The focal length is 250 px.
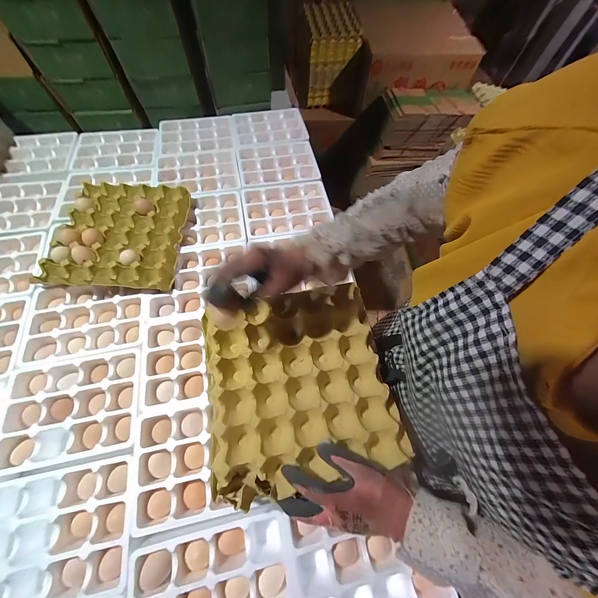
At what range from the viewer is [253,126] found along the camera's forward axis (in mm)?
915

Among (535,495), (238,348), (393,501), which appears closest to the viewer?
(535,495)

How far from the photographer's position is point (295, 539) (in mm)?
407

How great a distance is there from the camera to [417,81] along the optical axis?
1599mm

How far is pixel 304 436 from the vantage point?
384mm

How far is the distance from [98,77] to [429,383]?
1227mm

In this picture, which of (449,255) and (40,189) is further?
(40,189)

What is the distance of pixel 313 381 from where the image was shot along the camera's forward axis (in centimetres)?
39.9

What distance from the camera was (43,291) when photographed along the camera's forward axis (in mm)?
592

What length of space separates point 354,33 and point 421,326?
84.31 inches

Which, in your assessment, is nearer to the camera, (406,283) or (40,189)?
(40,189)

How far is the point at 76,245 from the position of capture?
23.06 inches

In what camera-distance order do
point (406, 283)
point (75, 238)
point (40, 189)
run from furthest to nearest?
point (406, 283)
point (40, 189)
point (75, 238)

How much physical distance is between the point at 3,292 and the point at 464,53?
2.437 metres

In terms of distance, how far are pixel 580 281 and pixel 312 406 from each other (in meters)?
0.319

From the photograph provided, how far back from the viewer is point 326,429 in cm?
36.9

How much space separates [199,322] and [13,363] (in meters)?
0.367

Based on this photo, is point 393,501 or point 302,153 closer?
point 393,501

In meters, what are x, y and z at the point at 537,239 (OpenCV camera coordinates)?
(0.168, -0.042, 0.178)

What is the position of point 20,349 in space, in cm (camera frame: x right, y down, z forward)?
(-57.8, 10.5, 52.4)

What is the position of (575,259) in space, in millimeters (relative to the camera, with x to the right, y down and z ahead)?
(178, -25, 163)

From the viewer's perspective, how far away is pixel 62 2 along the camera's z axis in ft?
2.133

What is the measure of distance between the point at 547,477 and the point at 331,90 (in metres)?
2.250
